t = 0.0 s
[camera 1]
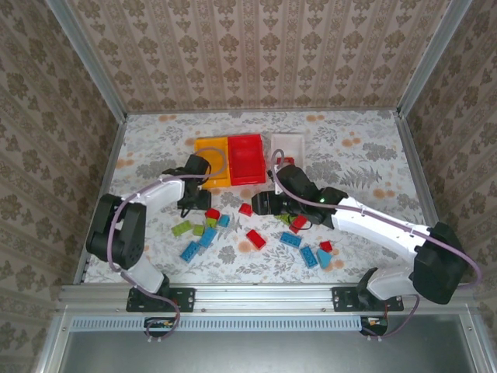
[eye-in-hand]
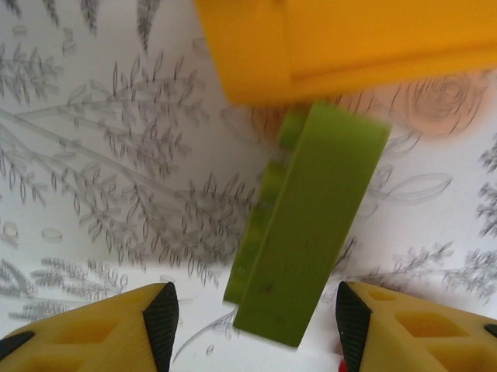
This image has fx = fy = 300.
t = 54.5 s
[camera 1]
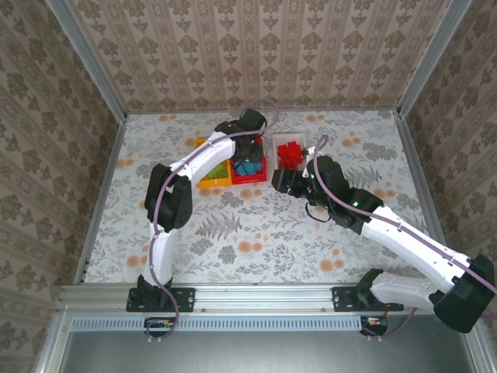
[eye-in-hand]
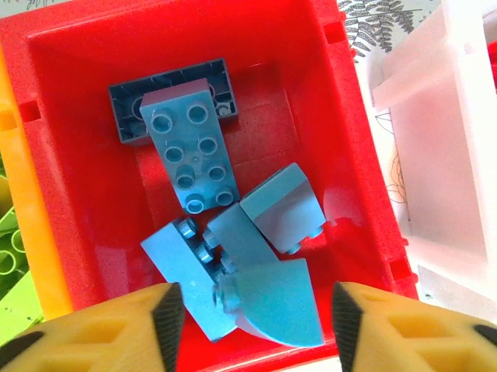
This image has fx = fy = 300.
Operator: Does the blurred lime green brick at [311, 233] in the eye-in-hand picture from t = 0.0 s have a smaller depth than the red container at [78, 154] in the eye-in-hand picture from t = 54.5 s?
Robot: Yep
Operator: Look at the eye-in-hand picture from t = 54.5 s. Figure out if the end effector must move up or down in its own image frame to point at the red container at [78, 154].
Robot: Up
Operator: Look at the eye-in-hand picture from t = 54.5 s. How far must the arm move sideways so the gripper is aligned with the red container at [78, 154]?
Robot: Left: 7.0 centimeters
